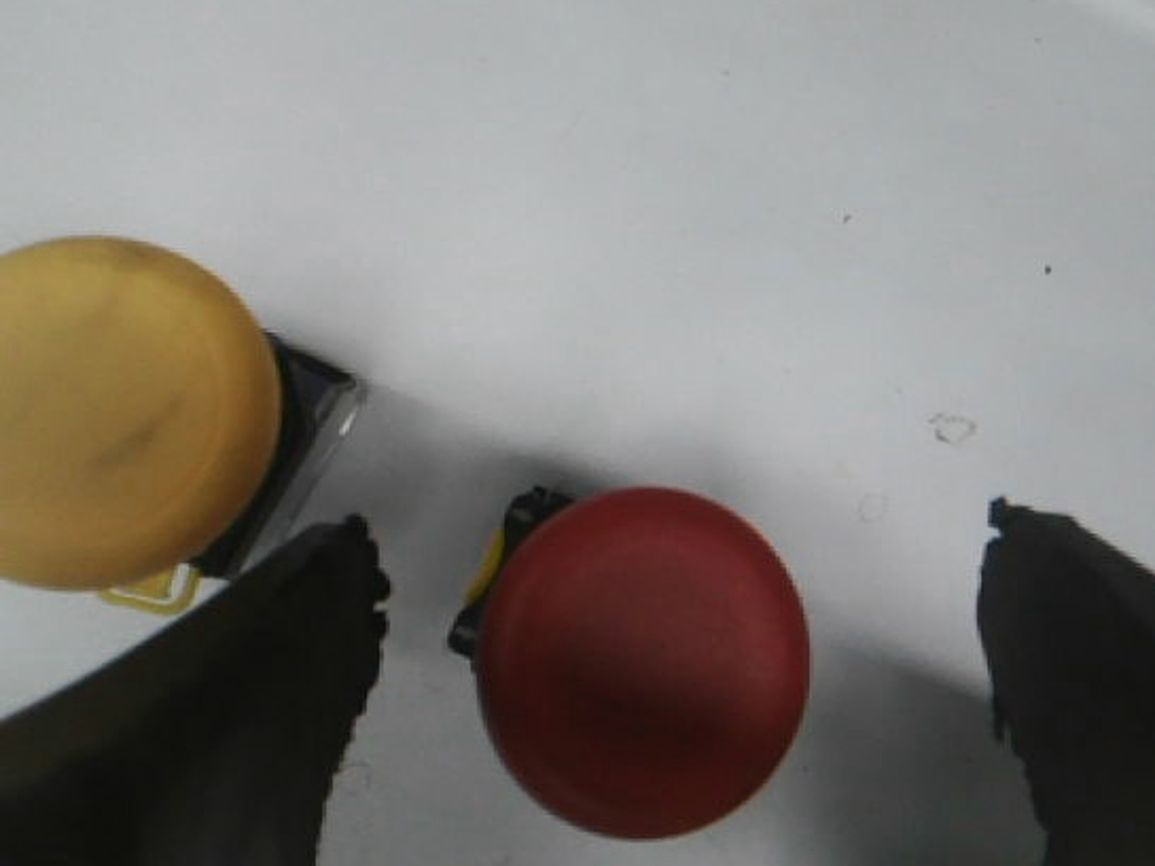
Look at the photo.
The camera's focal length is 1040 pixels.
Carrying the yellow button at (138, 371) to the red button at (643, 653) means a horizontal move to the right in the frame.
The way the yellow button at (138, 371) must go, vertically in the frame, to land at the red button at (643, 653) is down.
